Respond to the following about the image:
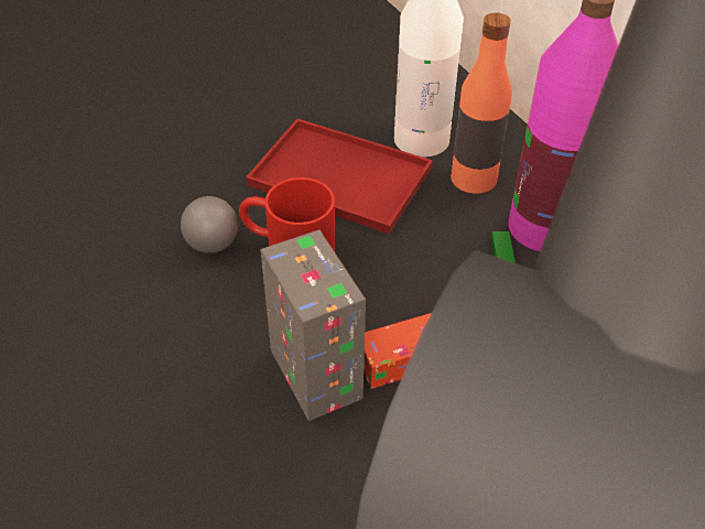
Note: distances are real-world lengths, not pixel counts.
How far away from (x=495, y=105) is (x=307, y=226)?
0.869ft

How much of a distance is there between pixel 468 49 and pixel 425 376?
1529 millimetres

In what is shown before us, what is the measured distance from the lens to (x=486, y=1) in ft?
5.081

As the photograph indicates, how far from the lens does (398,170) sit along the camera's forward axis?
1112mm

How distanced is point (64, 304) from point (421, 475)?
0.823 metres

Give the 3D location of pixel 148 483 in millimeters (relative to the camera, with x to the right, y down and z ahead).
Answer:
(-194, 207, 804)

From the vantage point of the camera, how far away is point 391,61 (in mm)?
1291

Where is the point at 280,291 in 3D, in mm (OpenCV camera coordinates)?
(-66, 25, 779)

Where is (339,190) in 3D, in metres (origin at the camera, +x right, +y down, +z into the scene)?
(-0.016, -0.095, 1.085)

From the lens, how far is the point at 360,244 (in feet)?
3.357

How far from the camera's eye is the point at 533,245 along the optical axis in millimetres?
1014

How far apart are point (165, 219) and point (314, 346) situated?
1.202 feet

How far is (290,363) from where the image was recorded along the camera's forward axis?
84.1 centimetres

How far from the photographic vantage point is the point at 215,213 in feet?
3.173

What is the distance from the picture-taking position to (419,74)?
104.4 centimetres

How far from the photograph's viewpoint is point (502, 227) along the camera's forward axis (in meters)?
1.044

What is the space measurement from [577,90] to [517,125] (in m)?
0.337

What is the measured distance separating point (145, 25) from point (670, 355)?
1.283m
